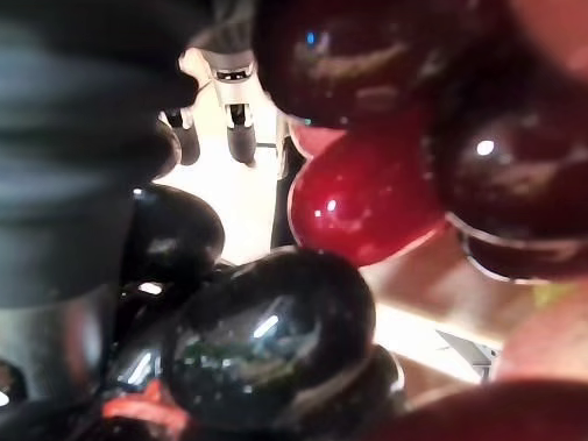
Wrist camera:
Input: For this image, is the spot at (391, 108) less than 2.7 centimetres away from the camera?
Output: No.
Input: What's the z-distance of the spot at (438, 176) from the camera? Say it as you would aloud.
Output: Eight centimetres.
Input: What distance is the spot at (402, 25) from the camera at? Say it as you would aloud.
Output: Six centimetres.
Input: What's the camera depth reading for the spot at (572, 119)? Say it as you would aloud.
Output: Six centimetres.
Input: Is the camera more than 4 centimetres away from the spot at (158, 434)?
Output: Yes.
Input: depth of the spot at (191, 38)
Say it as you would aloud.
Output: Six centimetres.
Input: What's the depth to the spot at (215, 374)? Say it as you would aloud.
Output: Six centimetres.
